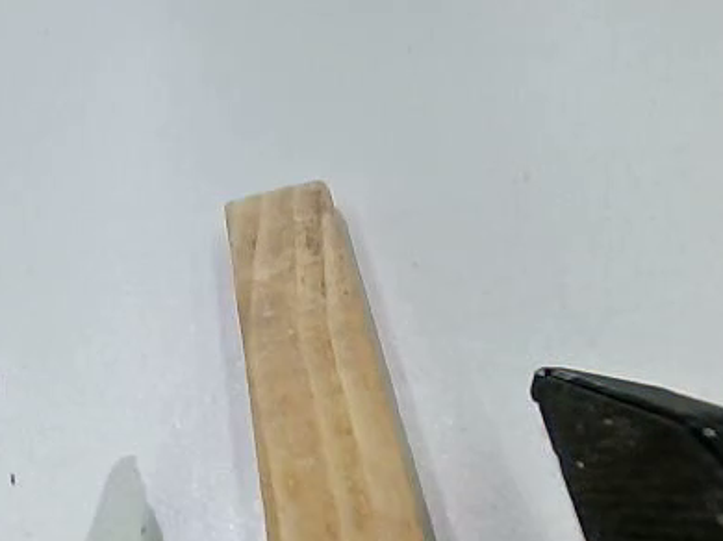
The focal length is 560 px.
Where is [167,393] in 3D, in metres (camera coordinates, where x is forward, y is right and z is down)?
(0.120, -0.044, 0.027)

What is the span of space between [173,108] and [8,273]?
0.232 feet

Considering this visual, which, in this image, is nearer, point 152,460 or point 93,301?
point 152,460

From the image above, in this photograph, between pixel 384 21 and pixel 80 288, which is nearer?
pixel 80 288

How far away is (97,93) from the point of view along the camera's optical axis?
18.5cm

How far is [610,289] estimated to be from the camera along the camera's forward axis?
12.6cm

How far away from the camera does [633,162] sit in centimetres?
14.5

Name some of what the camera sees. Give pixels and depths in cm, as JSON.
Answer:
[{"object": "short crossbar", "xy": [338, 510], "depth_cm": 9.1}]

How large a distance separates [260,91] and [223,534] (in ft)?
0.423

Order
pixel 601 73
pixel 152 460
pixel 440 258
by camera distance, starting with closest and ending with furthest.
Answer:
pixel 152 460 → pixel 440 258 → pixel 601 73

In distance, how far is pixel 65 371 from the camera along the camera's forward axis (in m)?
0.125

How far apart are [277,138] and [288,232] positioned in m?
0.047

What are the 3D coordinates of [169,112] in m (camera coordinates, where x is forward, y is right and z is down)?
(0.176, -0.060, -0.049)

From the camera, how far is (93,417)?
0.385 ft

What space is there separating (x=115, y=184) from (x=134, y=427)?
78 millimetres

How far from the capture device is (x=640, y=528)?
0.241ft

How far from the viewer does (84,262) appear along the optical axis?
0.145 m

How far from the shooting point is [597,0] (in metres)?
0.178
